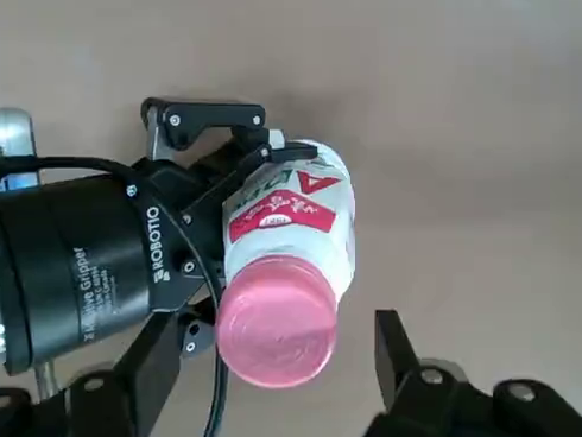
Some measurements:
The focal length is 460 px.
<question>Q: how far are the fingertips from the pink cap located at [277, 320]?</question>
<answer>8 mm</answer>
